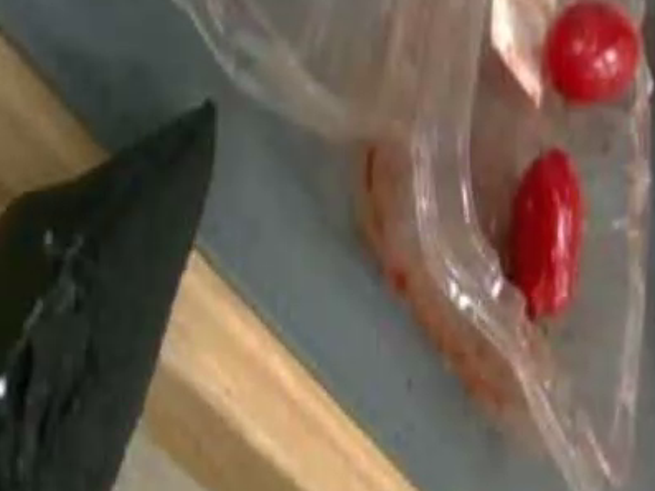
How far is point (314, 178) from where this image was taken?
15.3cm

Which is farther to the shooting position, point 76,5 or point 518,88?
point 518,88

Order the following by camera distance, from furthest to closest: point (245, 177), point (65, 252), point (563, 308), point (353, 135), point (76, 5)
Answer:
point (563, 308) > point (353, 135) > point (245, 177) > point (76, 5) > point (65, 252)

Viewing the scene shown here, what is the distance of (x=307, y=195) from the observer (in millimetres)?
151

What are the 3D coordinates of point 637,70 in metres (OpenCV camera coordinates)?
(0.088, -0.037, 0.216)

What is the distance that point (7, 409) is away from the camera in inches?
3.14

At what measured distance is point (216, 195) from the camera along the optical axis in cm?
13.3

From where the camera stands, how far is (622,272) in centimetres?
20.1

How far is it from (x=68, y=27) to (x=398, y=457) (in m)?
0.089

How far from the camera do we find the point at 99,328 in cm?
9.7

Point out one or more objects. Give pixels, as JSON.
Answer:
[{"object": "tray", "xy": [409, 55]}]

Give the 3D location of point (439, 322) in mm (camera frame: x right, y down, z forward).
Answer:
(25, 12, 174)

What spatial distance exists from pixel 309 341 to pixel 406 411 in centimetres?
3.2

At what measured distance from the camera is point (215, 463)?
0.142 meters

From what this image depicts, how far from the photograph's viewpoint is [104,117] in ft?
0.387

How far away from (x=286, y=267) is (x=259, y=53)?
28mm

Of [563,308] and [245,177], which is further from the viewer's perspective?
[563,308]

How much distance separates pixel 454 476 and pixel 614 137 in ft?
0.281
